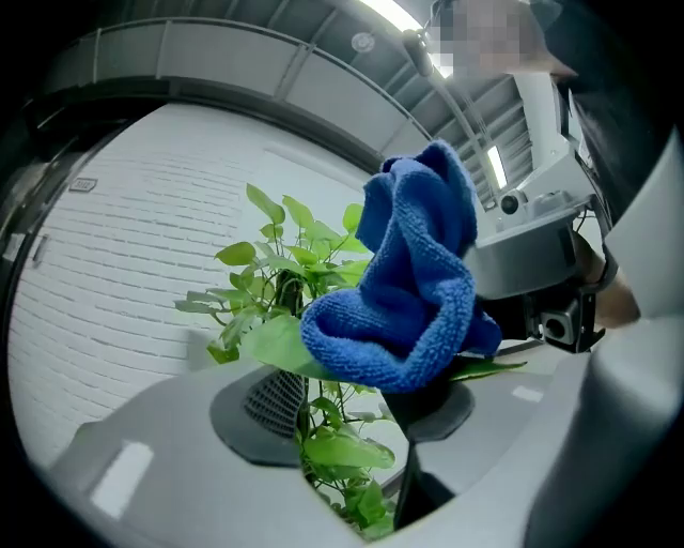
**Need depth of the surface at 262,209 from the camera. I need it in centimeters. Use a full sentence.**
The camera is separated from the surface at 262,209 by 45.4 centimeters.

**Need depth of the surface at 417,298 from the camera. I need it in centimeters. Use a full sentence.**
The camera is separated from the surface at 417,298 by 6.7 centimeters.

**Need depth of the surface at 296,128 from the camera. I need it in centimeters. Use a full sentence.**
The camera is separated from the surface at 296,128 by 155.0 centimeters.

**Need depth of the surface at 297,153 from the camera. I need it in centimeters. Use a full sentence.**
The camera is separated from the surface at 297,153 by 123.3 centimeters.

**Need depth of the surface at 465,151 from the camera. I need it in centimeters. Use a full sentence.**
The camera is separated from the surface at 465,151 by 187.7 centimeters.

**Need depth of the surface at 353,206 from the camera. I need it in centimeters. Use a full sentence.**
The camera is separated from the surface at 353,206 by 40.3 centimeters.

